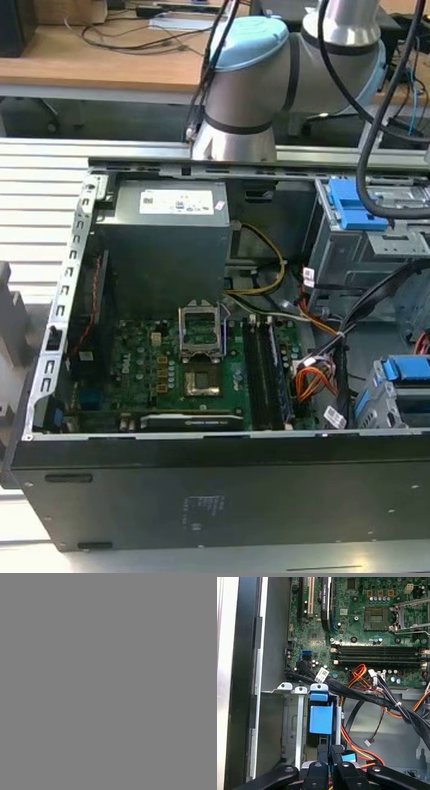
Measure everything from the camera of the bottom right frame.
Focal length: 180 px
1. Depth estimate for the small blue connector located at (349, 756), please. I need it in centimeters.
~17 centimeters
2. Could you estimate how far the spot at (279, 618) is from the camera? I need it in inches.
~11 inches
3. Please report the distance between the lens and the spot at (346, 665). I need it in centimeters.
~31 centimeters
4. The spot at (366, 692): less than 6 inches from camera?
No
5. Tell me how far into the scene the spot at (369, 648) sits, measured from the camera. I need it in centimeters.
~30 centimeters
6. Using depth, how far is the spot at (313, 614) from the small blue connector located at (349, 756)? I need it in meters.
~0.25 meters
